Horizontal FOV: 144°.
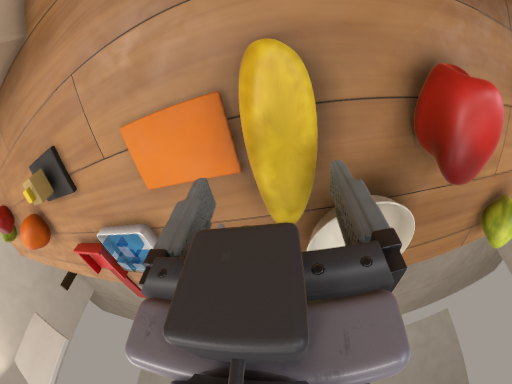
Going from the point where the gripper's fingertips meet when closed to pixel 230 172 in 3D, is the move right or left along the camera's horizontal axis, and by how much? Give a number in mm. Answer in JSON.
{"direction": "left", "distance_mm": 38}

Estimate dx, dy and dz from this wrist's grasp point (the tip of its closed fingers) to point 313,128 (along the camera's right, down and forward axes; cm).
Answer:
(3.3, -4.1, -1.4)

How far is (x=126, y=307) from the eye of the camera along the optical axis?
2714mm

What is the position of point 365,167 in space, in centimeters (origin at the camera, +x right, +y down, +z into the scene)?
(12.5, -2.8, 20.9)

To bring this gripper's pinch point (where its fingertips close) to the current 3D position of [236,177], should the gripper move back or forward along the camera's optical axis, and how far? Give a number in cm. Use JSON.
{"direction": "forward", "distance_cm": 7.1}

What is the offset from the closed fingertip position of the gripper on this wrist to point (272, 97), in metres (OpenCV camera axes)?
(0.001, -0.057, -0.032)

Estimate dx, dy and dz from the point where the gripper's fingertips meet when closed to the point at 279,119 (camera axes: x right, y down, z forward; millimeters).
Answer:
(6, -44, -23)

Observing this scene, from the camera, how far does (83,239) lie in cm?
34.7

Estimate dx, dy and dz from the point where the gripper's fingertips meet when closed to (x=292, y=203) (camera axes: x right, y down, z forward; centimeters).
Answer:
(2.2, 1.6, 1.9)

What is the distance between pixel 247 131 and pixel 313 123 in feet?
0.163

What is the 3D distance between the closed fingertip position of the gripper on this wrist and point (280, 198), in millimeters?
22

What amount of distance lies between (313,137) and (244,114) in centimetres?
5.5

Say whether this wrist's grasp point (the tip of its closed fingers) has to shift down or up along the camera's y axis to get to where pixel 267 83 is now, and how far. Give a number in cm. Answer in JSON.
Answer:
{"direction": "up", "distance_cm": 6.4}

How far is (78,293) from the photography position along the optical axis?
213.4 cm

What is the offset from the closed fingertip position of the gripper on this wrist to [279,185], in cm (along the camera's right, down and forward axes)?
(0.9, 0.1, 0.7)

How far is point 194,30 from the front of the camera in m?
0.140

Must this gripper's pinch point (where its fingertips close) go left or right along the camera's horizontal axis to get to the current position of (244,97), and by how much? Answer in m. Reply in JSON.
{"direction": "left", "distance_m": 0.018}

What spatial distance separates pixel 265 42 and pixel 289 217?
148 millimetres

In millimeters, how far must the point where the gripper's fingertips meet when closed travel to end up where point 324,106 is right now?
95

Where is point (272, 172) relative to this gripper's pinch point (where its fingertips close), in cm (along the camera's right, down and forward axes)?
(0.2, -0.9, -0.2)
